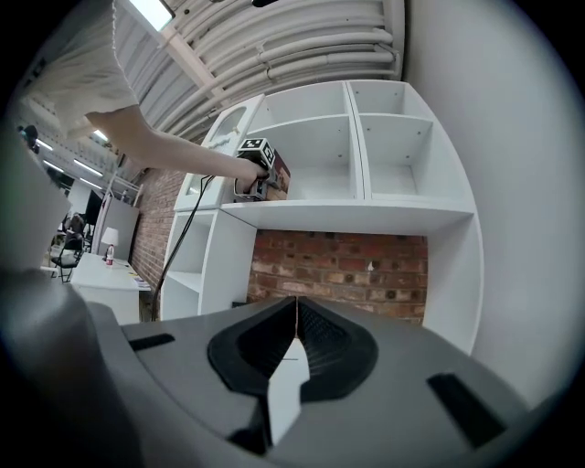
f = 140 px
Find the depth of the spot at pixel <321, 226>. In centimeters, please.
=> Somewhere near 46.6cm.
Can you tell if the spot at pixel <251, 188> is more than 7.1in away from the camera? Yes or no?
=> yes
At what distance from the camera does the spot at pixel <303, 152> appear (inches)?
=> Estimated at 21.0in.
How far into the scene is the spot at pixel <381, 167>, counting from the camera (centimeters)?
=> About 51.7cm.
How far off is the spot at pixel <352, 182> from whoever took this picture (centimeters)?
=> About 40.8cm from the camera.
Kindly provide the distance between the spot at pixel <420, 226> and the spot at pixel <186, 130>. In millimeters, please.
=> That's roughly 2473mm.
